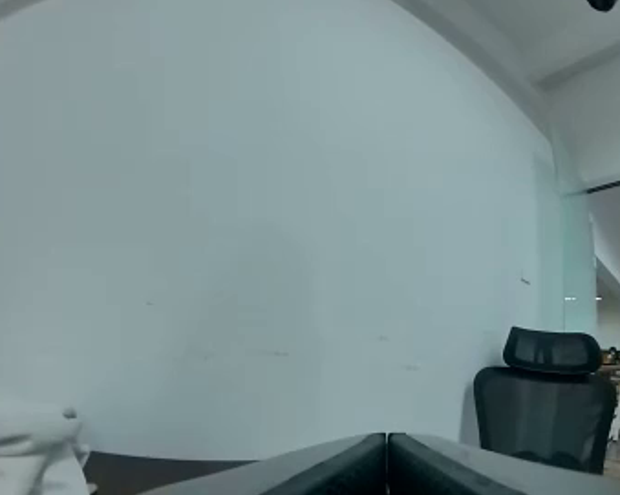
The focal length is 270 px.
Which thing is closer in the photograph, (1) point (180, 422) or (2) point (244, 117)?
(1) point (180, 422)

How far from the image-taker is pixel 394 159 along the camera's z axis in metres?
0.87

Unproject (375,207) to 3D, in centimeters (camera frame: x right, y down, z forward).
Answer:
(18.9, -12.2, 80.7)

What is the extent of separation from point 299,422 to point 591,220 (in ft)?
7.83

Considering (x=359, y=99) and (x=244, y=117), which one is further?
(x=359, y=99)

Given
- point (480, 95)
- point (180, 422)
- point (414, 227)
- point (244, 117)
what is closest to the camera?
point (180, 422)

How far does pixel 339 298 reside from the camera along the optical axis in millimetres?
702

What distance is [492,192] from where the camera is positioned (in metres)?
1.06

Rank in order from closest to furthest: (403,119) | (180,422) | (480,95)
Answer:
1. (180,422)
2. (403,119)
3. (480,95)

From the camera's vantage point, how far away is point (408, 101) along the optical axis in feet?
3.19

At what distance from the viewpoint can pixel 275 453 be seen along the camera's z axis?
55.2cm

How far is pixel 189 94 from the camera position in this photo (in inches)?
27.53

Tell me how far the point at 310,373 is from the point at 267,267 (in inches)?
10.78

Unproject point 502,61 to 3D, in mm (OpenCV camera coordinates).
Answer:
(1421, -1624, 1761)

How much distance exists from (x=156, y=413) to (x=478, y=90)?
5.907 ft

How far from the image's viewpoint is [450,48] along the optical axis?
1210 mm

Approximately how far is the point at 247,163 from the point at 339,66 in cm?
49.7

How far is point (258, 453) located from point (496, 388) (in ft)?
2.60

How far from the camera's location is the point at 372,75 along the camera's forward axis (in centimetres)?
93.1

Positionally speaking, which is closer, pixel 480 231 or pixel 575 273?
pixel 480 231

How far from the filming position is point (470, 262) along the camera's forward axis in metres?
0.91

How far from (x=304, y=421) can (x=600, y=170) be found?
263.5 cm

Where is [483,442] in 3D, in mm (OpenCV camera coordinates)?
(571, 668, 665)
